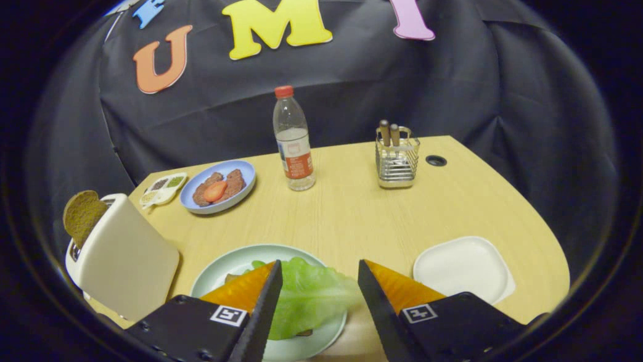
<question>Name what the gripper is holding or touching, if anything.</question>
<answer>A green lettuce leaf</answer>
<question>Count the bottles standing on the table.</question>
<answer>There is one bottle on the table.</answer>
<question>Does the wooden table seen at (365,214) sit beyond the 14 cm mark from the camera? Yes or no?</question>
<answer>yes</answer>
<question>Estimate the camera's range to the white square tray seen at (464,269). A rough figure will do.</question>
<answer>approx. 20 cm</answer>
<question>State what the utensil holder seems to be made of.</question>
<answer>It seems to be made of metal.</answer>
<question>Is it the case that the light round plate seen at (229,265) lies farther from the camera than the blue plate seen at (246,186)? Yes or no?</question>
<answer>no</answer>
